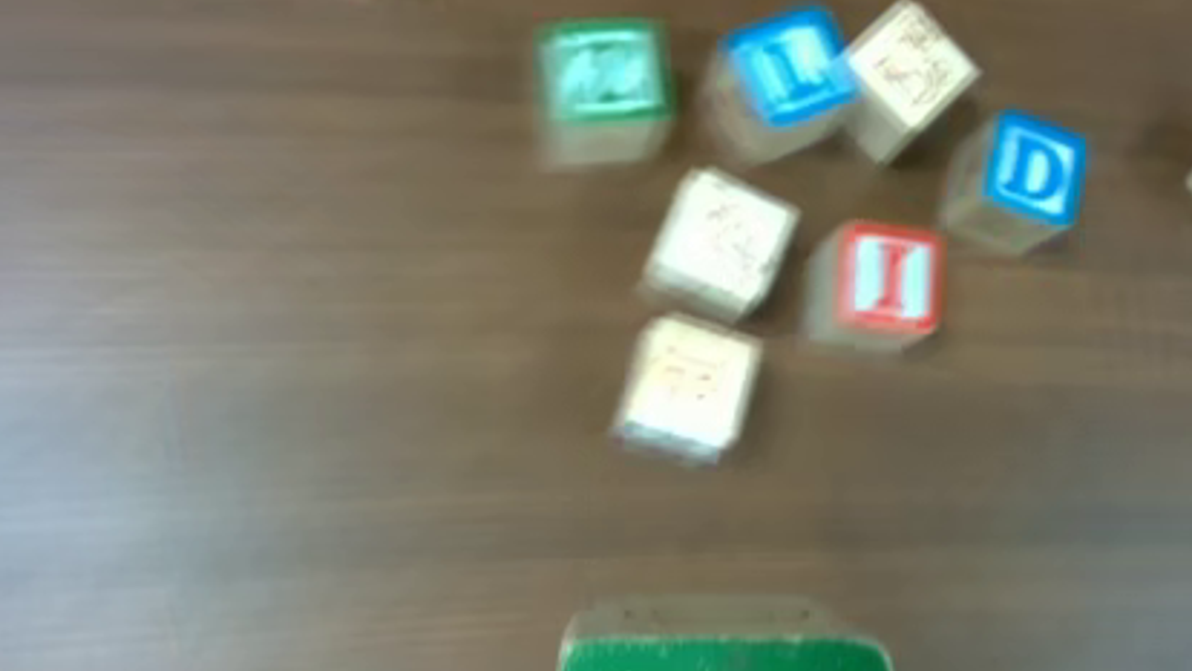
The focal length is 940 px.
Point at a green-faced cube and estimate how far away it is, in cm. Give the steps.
Pixel: (606, 73)
Edges: (606, 21), (606, 162)
Size in pixels = 162 − 21 = 141 px
Real size ≈ 4.0 cm
Distance = focal length × real size / size in pixels = 940 × 4.0 / 141 = 26.7 cm
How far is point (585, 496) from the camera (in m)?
0.283
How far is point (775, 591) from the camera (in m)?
0.291
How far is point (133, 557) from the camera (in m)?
0.259
